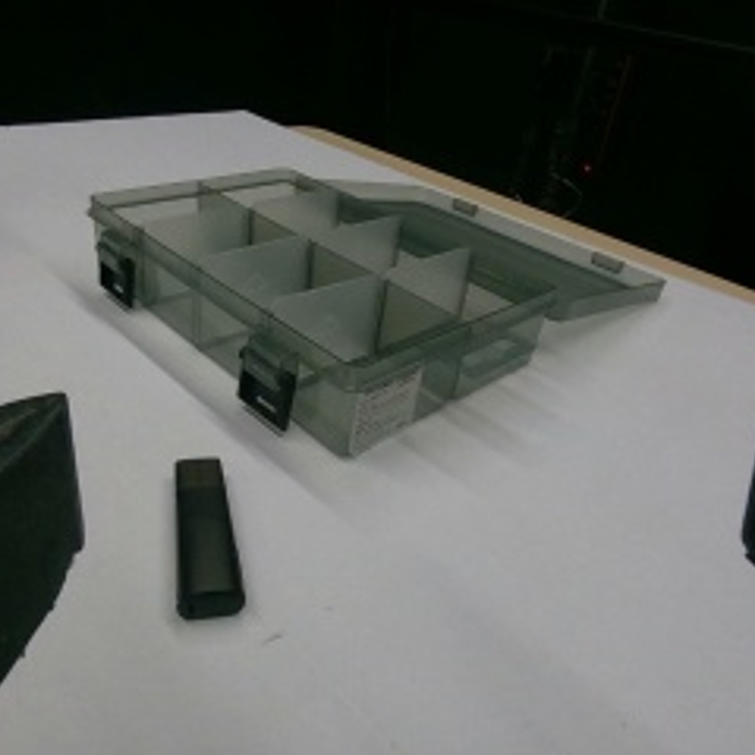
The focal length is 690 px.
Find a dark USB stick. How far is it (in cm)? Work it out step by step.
Position in the image: (212, 592)
Edge pixels: (177, 539), (234, 539)
Size in the image = 234 - 177 = 57 px
Real size ≈ 1.6 cm
Distance from the camera = focal length × real size / size in the image = 690 × 1.6 / 57 = 19.4 cm
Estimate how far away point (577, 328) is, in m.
0.368
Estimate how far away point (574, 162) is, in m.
1.877
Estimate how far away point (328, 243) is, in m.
0.332
